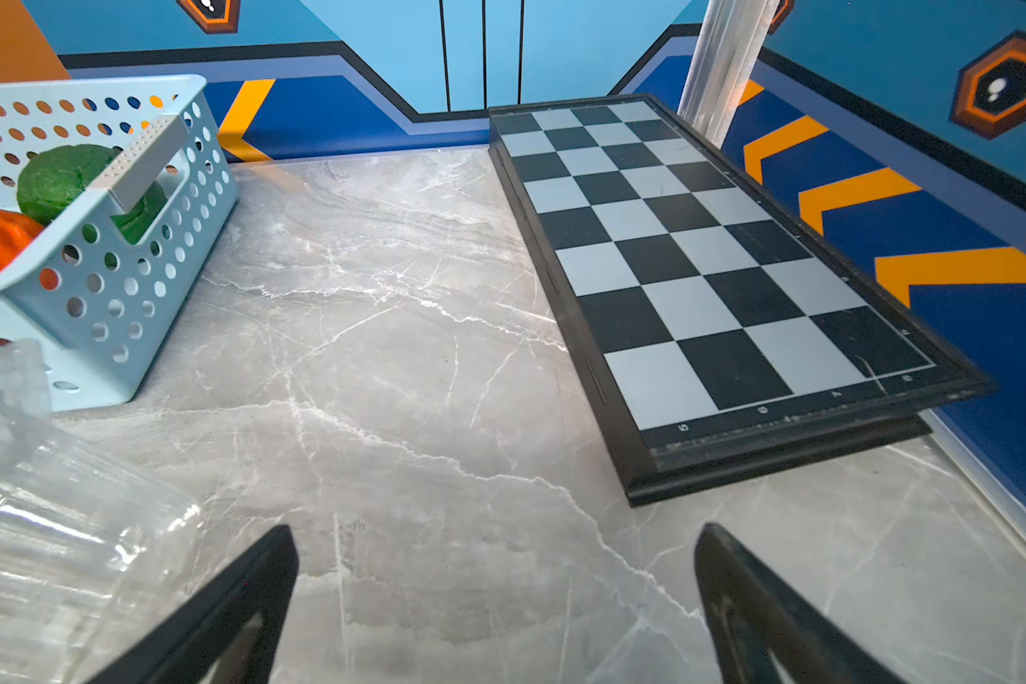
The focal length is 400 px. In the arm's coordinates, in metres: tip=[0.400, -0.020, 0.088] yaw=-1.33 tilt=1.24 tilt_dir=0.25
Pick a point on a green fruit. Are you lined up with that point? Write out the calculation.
Green fruit: pixel (63, 169)
Going straight down, the gripper lands at: (499, 617)
Error right in the picture ≈ -0.260 m
Error up in the picture ≈ 0.191 m
Picture right, in the arm's axes = (cos(yaw), sin(yaw)) = (cos(-1.33), sin(-1.33)) = (0.238, -0.971)
Picture up, in the arm's axes = (-sin(yaw), cos(yaw)) = (0.971, 0.238)
Move = error right × picture right + error up × picture up = -0.260 × (0.238, -0.971) + 0.191 × (0.971, 0.238) = (0.124, 0.298) m
New position = tip + move = (0.400, -0.020) + (0.124, 0.298) = (0.524, 0.278) m
Length of the move = √(0.124² + 0.298²) = 0.323 m
Lined up (within 0.02 m)? 0.323 ≥ 0.02, so no
